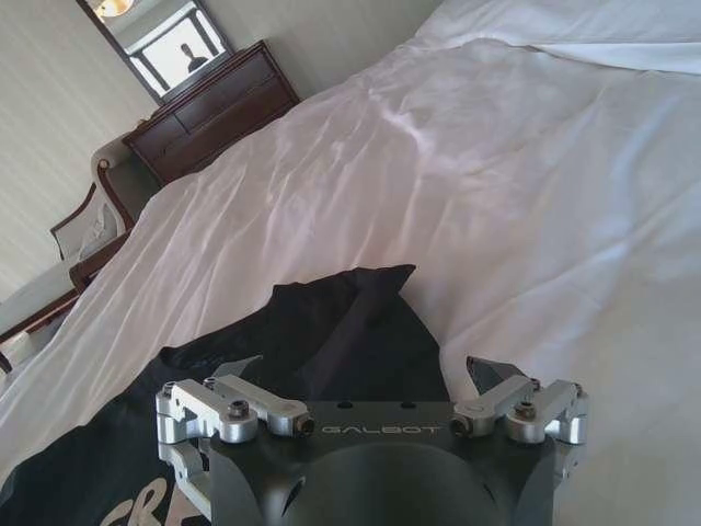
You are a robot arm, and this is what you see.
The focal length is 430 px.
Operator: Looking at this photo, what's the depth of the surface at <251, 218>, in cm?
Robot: 77.2 cm.
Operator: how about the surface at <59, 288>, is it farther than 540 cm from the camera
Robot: No.
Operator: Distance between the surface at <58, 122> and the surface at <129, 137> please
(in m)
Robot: 0.790 m.
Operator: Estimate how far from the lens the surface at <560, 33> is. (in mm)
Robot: 594 mm.
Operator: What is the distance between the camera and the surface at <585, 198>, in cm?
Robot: 34.3 cm.
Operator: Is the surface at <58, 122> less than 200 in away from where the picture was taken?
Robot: Yes.
